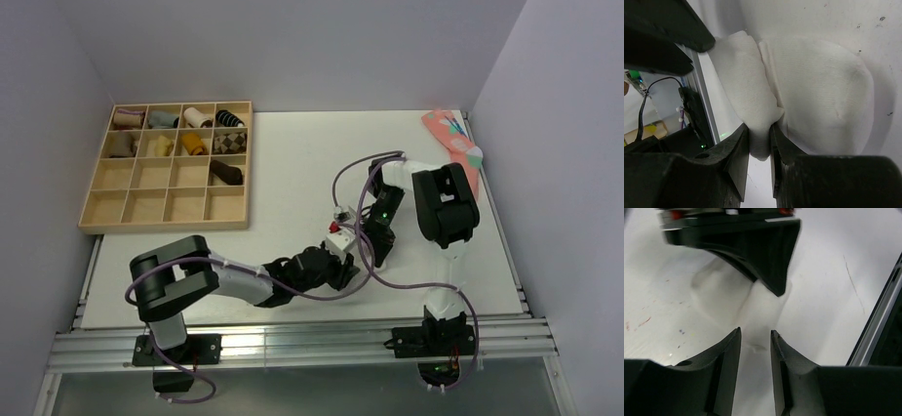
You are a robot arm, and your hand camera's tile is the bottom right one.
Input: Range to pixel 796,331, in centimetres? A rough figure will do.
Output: 22 centimetres
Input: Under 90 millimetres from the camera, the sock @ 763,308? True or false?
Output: False
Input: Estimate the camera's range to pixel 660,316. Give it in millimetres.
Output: 182 millimetres
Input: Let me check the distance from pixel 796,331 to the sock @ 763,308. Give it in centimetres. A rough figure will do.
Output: 6 centimetres
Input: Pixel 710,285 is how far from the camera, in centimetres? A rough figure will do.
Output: 21 centimetres
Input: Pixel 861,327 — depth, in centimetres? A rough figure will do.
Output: 24 centimetres
